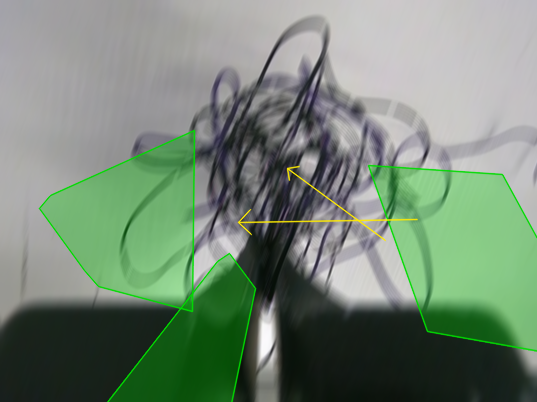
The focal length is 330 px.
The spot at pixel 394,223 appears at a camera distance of 241mm.
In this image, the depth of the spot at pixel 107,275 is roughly 209mm.
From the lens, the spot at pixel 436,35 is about 203mm away.
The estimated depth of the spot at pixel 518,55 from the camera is 219mm.
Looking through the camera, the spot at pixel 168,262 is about 215mm away.
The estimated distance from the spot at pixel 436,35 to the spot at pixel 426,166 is 86mm.
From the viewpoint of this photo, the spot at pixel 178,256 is 215mm away.
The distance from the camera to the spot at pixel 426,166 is 232mm.
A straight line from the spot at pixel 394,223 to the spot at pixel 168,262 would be 165mm long.
